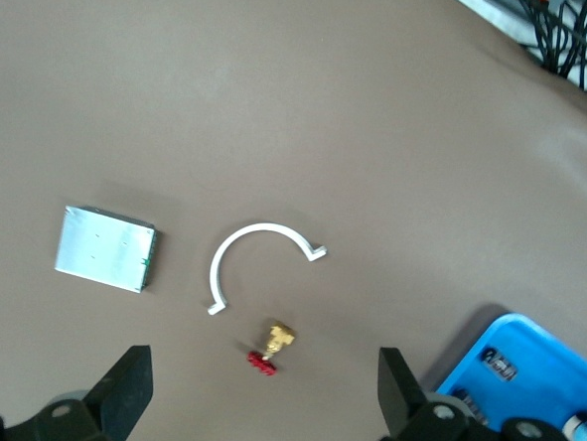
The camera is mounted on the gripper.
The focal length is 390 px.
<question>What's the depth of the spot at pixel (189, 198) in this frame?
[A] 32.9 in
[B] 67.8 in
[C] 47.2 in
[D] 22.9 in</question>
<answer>D</answer>
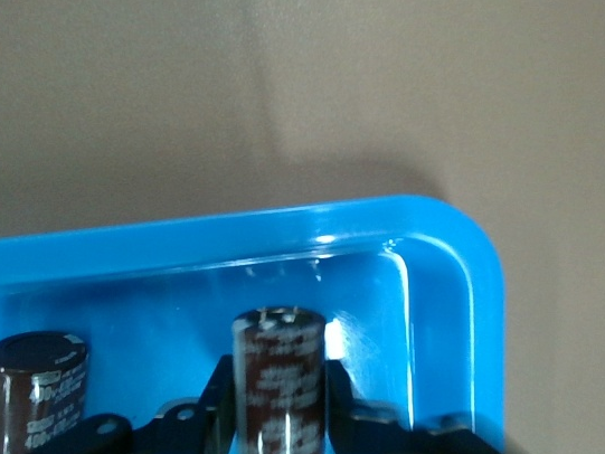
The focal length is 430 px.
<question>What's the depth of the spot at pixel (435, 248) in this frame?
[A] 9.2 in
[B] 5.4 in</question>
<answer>B</answer>
